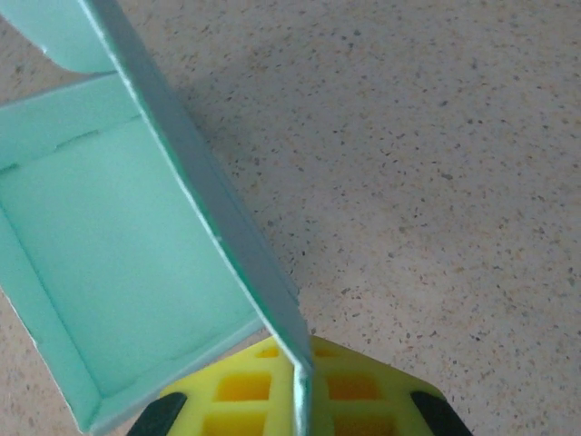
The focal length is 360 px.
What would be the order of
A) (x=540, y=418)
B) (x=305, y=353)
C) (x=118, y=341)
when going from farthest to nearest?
(x=540, y=418) → (x=118, y=341) → (x=305, y=353)

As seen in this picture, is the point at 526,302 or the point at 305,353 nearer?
the point at 305,353

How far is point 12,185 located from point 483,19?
30.2cm

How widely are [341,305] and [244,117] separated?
13.4cm

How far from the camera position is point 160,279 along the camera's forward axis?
0.670 ft

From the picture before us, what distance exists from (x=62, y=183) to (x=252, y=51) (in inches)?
5.53

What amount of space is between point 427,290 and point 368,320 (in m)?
0.041

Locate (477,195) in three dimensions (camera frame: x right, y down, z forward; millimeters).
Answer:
(117, -16, 224)

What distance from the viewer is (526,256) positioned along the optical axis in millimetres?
222

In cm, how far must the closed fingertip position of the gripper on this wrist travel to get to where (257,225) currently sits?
13.4

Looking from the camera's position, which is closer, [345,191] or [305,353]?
[305,353]

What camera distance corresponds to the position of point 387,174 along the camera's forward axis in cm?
22.5

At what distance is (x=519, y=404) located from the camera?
0.218m

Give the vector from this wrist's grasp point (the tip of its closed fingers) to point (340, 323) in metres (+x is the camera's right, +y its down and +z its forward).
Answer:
(0.029, 0.029, 0.128)

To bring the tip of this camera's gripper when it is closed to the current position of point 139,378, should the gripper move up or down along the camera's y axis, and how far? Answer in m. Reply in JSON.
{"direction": "down", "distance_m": 0.052}

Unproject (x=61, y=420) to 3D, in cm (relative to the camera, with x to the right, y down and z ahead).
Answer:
(-14.4, 12.4, 22.0)

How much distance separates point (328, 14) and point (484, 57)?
105mm

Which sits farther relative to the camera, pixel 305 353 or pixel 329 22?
pixel 329 22

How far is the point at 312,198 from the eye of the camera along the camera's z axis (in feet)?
0.737

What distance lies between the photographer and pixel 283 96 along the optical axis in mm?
227

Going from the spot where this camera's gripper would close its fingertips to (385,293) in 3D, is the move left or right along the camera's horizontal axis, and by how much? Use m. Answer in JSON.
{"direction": "right", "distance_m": 0.057}

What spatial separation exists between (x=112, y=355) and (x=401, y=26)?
265 mm

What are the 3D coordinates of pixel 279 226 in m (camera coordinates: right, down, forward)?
(-0.008, 0.003, 0.224)

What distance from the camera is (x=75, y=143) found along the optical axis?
0.203m

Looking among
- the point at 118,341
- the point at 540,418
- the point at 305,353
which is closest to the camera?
the point at 305,353

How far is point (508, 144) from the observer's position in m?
0.225

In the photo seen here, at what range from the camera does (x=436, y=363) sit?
22.0 centimetres
